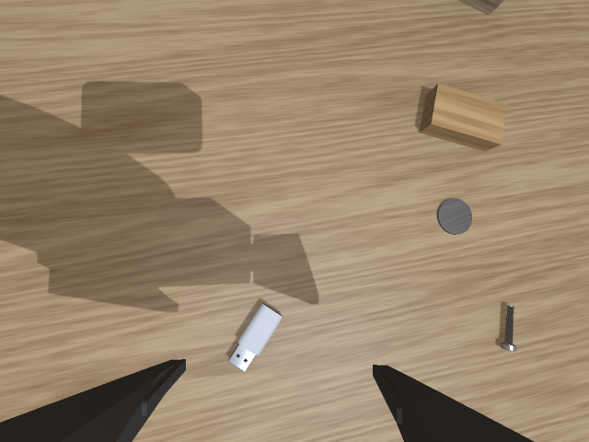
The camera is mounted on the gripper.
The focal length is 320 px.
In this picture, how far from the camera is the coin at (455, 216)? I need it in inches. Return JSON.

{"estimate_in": 9.0}

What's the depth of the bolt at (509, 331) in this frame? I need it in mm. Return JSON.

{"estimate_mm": 220}

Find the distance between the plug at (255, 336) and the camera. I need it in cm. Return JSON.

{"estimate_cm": 19.4}

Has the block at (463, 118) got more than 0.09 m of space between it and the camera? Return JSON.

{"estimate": true}

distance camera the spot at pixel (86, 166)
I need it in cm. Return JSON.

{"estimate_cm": 20.2}

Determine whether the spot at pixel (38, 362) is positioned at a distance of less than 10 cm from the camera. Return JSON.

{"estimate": false}

